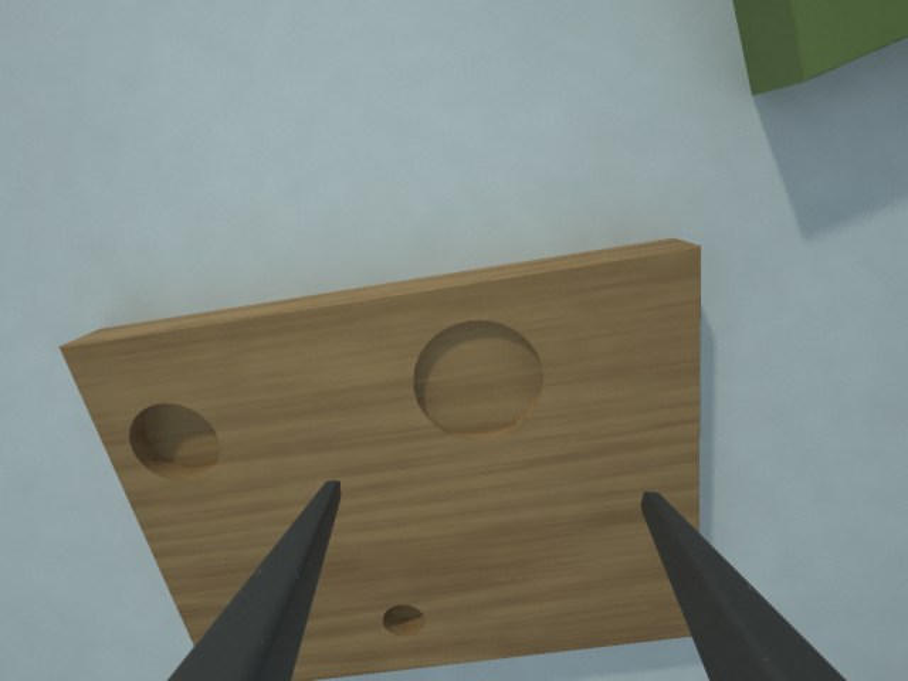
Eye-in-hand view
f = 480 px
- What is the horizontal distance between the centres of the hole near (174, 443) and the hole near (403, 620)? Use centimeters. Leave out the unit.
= 10.9
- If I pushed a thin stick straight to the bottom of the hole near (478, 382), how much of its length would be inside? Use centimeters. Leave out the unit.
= 0.4
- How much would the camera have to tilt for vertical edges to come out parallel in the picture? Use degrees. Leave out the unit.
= 71
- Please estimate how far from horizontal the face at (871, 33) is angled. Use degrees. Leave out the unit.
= 0
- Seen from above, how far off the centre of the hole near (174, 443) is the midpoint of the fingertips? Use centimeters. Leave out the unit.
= 10.5
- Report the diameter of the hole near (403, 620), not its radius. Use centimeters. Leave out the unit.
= 1.7
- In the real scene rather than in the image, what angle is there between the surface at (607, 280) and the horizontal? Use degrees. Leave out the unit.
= 0
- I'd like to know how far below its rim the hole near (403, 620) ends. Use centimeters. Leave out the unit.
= 0.8
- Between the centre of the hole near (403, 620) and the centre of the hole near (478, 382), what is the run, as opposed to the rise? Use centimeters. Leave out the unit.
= 10.6
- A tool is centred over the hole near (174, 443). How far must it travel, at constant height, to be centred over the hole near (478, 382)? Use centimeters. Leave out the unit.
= 10.5
